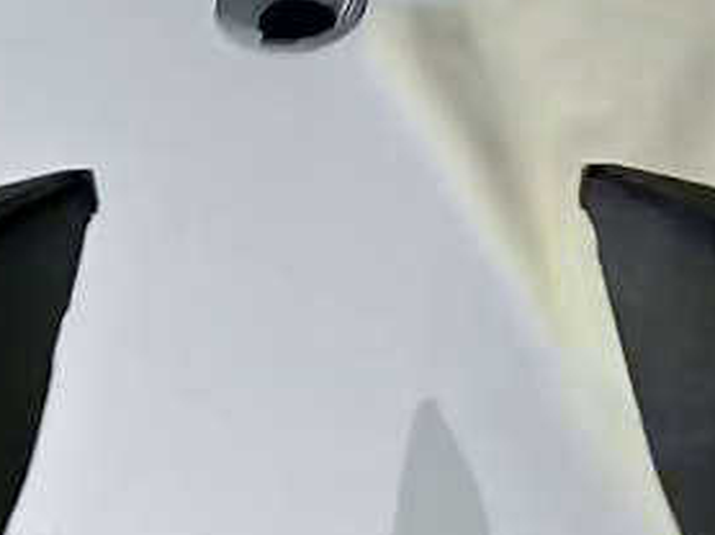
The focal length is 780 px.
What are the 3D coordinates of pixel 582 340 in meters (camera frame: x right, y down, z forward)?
(0.060, 0.019, 0.208)

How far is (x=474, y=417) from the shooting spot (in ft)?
0.662

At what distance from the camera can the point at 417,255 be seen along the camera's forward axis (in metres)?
0.231

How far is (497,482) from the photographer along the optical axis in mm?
192

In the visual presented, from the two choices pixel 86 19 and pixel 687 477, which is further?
pixel 86 19

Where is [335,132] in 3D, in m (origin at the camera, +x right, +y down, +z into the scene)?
(-0.008, -0.047, 0.266)

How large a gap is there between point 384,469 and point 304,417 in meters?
0.025

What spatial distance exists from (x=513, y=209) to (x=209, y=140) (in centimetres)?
10.9

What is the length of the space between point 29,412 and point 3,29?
28.3 centimetres

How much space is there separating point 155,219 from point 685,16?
0.205 meters

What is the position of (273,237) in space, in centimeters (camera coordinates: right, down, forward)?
(-2.6, -1.0, 24.3)

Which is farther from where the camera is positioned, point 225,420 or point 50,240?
point 225,420

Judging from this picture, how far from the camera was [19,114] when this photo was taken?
28.9 cm

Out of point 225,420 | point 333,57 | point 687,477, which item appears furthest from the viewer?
point 333,57

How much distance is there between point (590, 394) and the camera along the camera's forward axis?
0.200m

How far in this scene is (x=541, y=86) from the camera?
266mm

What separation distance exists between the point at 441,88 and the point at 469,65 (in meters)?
0.016

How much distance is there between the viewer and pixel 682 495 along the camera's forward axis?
76 millimetres

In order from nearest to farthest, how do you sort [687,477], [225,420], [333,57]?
1. [687,477]
2. [225,420]
3. [333,57]

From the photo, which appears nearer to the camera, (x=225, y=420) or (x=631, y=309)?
(x=631, y=309)

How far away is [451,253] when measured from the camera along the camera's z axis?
230mm

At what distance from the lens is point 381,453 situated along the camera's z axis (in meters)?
0.201

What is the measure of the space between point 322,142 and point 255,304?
6.5 centimetres
